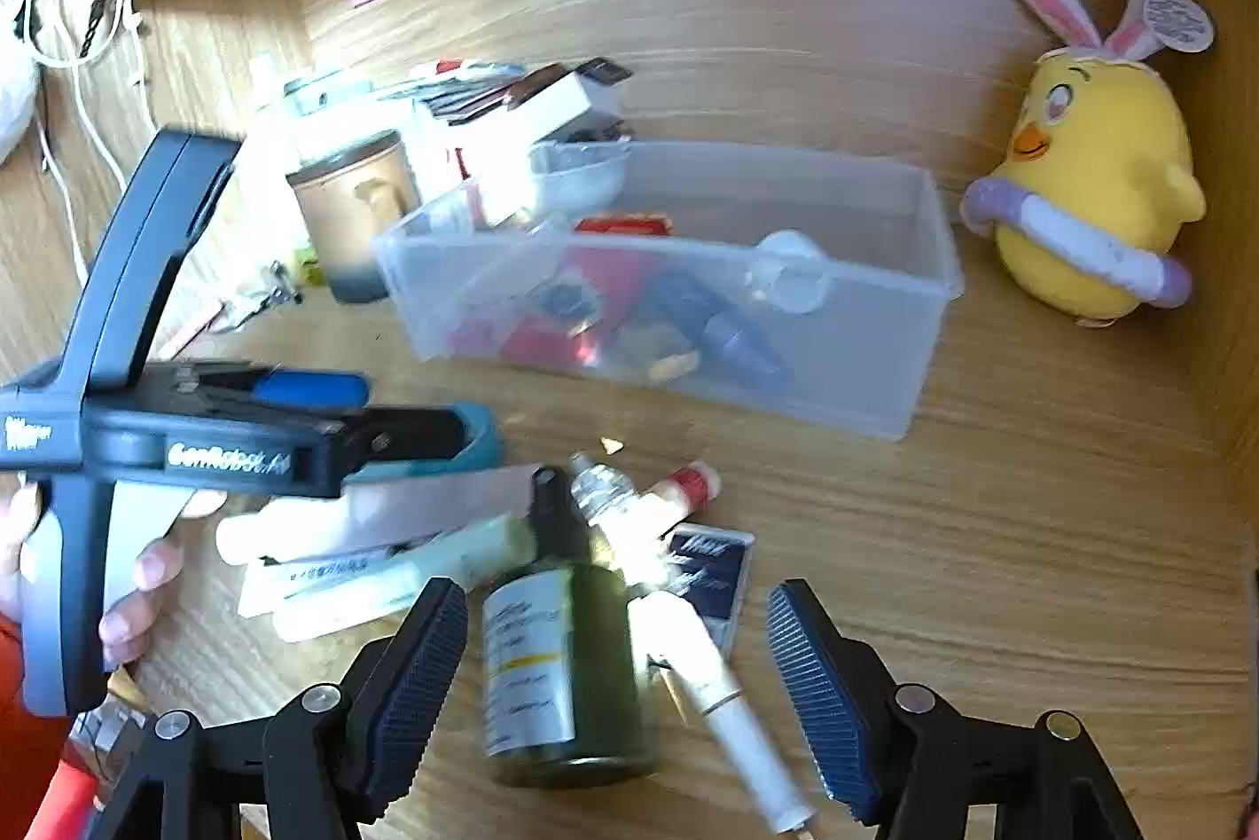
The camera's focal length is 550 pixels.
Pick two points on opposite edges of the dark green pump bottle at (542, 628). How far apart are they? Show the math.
Physical size ≈ 3.5 cm
Opposite edges: (484, 633), (627, 621)
Size in pixels = sqrt((627 - 484)^2 + (633 - 621)^2) = 144 px
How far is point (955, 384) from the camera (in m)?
0.222
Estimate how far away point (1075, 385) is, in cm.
21.0
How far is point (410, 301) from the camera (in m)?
0.265
